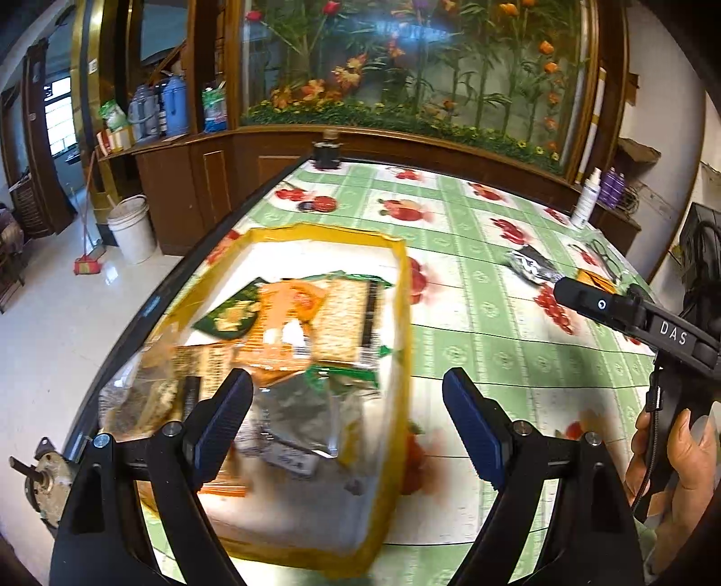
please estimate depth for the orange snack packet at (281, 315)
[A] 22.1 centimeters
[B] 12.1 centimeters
A
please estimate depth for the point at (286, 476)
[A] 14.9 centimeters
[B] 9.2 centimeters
A
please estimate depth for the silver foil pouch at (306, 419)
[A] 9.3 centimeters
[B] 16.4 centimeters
B
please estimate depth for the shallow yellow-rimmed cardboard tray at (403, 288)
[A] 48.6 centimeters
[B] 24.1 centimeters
B
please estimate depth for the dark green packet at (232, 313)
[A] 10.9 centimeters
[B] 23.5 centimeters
B
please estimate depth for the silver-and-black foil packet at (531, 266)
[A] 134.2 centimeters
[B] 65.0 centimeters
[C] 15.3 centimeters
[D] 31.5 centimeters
D
